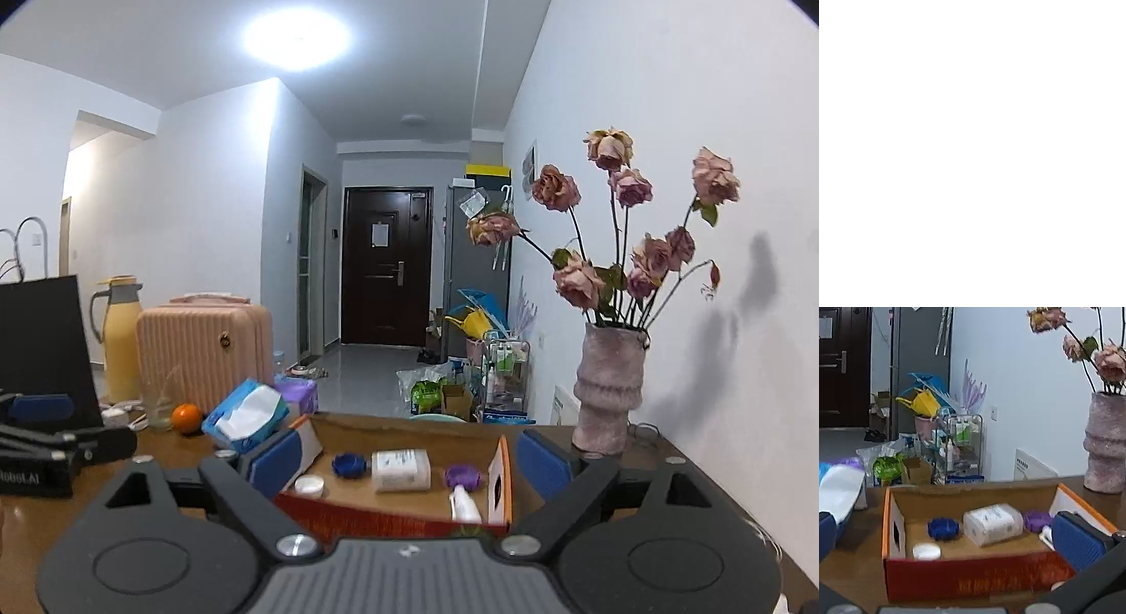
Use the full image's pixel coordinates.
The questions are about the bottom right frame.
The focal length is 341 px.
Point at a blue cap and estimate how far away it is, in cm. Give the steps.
Pixel: (944, 528)
Opposite edges: (927, 529), (960, 529)
Apparent span = 960 - 927 = 33 px
True span ≈ 5.4 cm
Depth = focal length · true span / apparent span = 341 · 5.4 / 33 = 55.8 cm
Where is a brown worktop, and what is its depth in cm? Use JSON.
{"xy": [851, 559], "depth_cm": 47.3}
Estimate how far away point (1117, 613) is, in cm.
5.4
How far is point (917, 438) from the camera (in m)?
3.11
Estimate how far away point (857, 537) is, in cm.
53.9
